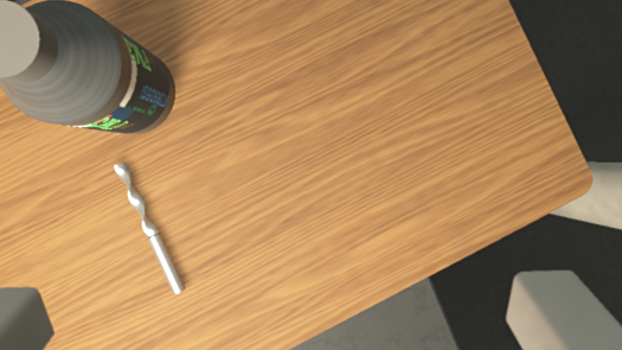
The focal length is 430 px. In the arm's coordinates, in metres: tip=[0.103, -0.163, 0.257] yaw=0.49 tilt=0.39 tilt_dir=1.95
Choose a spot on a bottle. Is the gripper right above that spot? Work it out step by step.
Bottle: at (69, 65)
Where the gripper would land: (290, 204)
Gap right in the image: about -0.092 m
Gap up in the image: about 0.075 m
Image right, in the arm's axes = (cos(yaw), sin(yaw)) = (cos(0.49), sin(0.49)) = (0.882, 0.471)
Image up, in the arm's axes = (-sin(yaw), cos(yaw)) = (-0.471, 0.882)
Move = gap right * image right + gap up * image up = -0.092 * (0.882, 0.471) + 0.075 * (-0.471, 0.882) = (-0.116, 0.023) m
Target = tip + move = (0.103, -0.163) + (-0.116, 0.023) = (-0.013, -0.140) m
Length of the move = sqrt((-0.116)^2 + 0.023^2) = 0.118 m
Lined up (within 0.02 m)? 0.118 >= 0.02, so no
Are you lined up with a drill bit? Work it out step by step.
Drill bit: at (152, 231)
Where the gripper would land: (290, 204)
Gap right in the image: about -0.096 m
Gap up in the image: about -0.016 m
Image right, in the arm's axes = (cos(yaw), sin(yaw)) = (cos(0.49), sin(0.49)) = (0.882, 0.471)
Image up, in the arm's axes = (-sin(yaw), cos(yaw)) = (-0.471, 0.882)
Move = gap right * image right + gap up * image up = -0.096 * (0.882, 0.471) + (-0.016) * (-0.471, 0.882) = (-0.077, -0.059) m
Target = tip + move = (0.103, -0.163) + (-0.077, -0.059) = (0.026, -0.222) m
Length of the move = sqrt((-0.077)^2 + (-0.059)^2) = 0.097 m
Lined up (within 0.02 m)? 0.097 >= 0.02, so no
